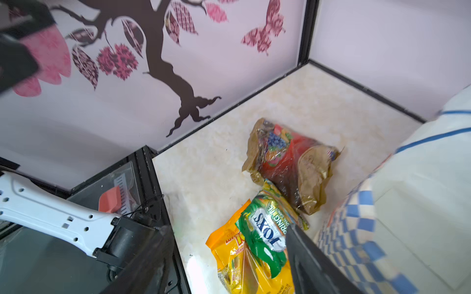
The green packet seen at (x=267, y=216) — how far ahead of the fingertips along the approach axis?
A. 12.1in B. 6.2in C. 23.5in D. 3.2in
B
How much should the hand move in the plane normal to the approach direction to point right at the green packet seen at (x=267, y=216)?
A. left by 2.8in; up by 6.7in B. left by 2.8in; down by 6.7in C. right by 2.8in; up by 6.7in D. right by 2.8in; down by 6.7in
D
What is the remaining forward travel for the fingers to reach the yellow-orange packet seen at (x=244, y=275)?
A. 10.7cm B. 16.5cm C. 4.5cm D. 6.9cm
A
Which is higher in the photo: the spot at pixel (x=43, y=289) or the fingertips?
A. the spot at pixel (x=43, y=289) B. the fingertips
B
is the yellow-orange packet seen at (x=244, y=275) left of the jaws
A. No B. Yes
A
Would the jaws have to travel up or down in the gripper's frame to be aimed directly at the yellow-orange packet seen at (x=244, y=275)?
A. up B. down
B
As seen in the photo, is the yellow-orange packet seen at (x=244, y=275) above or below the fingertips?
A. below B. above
A
